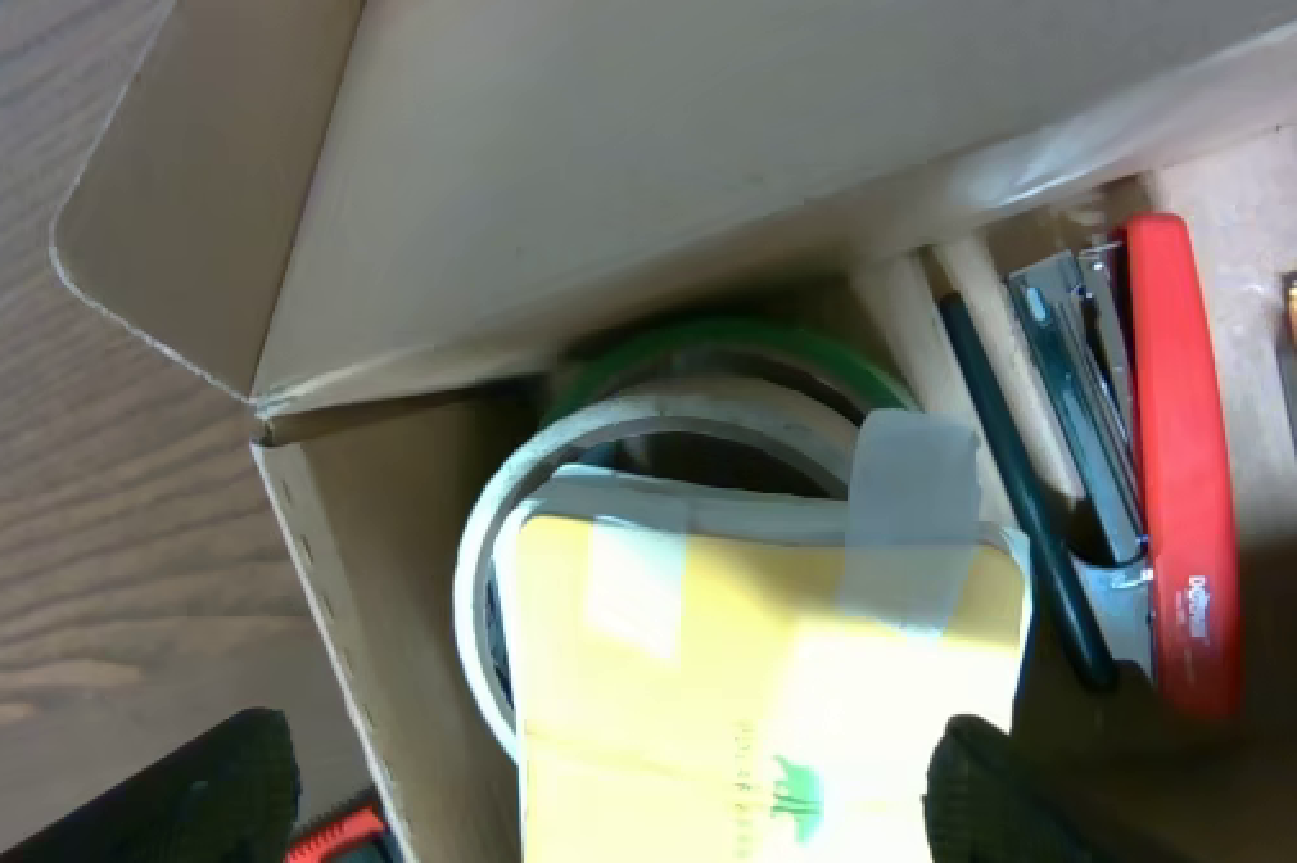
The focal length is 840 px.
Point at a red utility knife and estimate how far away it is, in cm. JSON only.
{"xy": [1177, 435], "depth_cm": 15.6}
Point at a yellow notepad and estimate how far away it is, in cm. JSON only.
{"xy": [733, 710], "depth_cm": 11.7}
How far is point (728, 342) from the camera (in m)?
0.149
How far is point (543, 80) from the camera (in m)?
0.144
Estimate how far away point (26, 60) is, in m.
0.263
